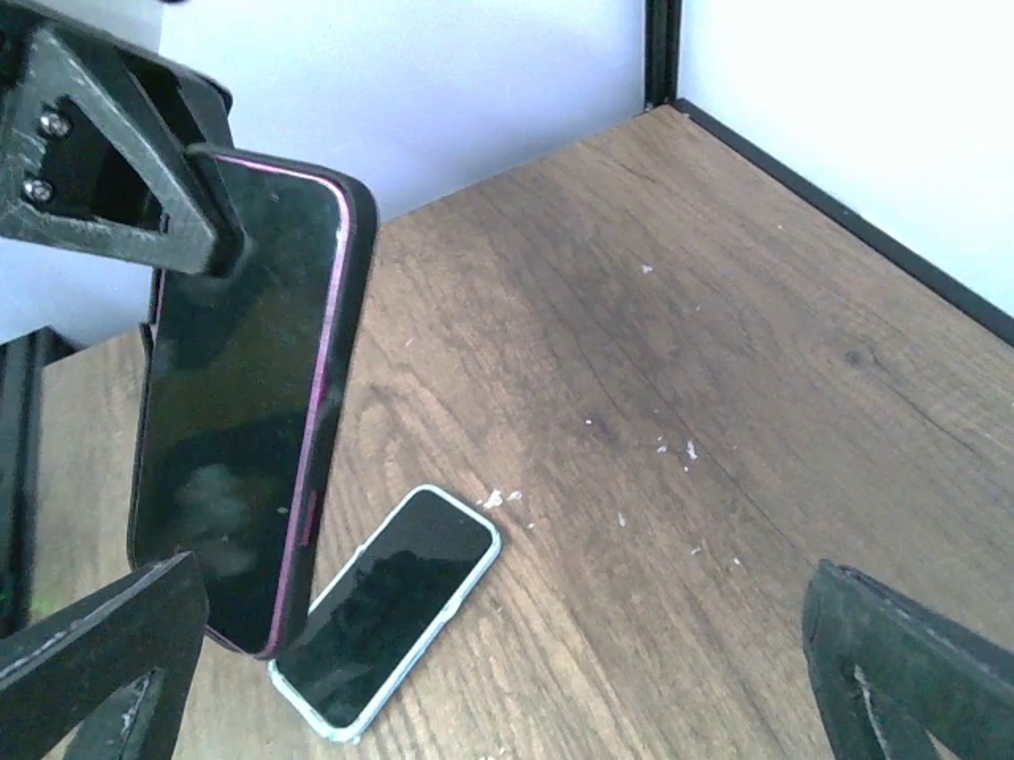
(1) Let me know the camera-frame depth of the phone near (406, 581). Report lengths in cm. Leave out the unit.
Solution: 39.1
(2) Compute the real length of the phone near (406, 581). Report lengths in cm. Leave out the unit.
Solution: 15.3
